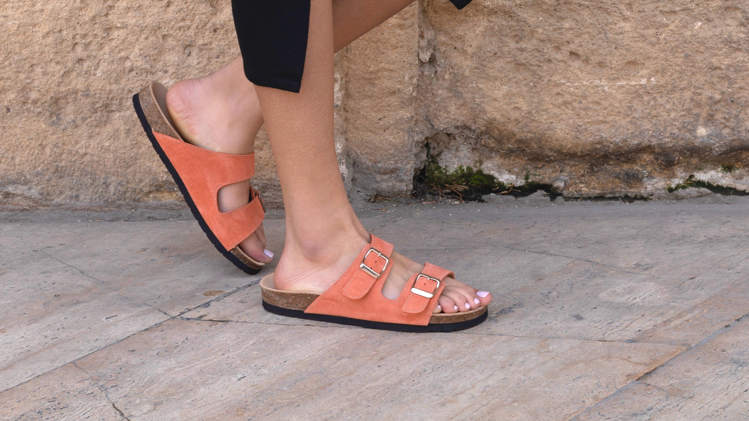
Question: I'd like to know the width of the orange suede sandal near (371, 300). (in m) Roughly is fine. Digits only.
Answer: 0.1

